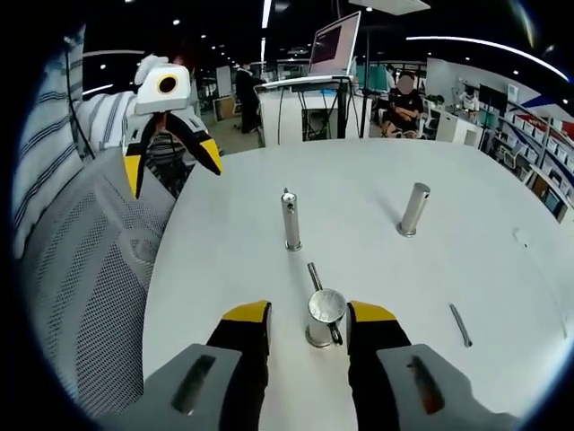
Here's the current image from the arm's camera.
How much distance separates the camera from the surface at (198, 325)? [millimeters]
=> roughly 137 mm
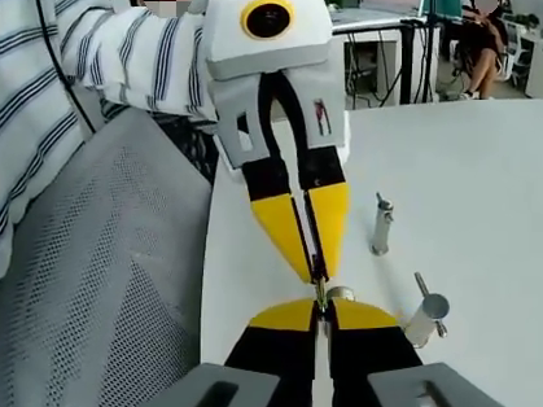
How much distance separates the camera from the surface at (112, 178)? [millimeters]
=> roughly 260 mm
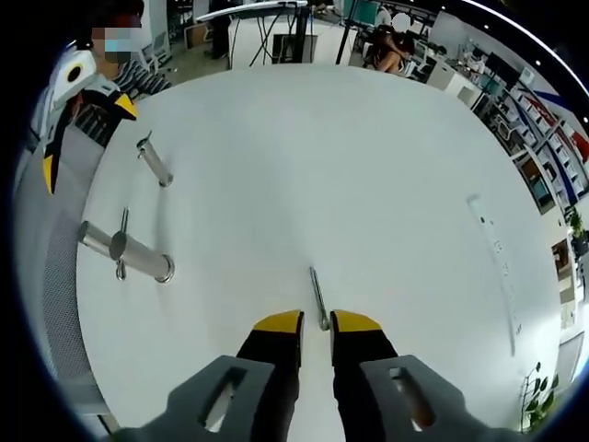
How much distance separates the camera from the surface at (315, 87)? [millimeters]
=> roughly 291 mm
